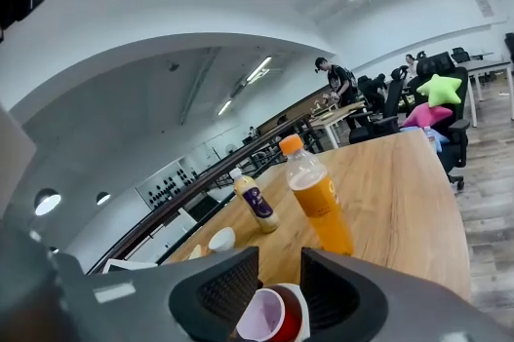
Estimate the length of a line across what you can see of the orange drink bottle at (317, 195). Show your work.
Actual span ≈ 5.5 cm
Opposite edges: (300, 204), (334, 188)
Apparent span = sqrt((334 - 300)^2 + (204 - 188)^2) = 38 px
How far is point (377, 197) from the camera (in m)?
0.339
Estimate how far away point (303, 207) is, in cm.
22.3
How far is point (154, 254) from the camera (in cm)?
448.7
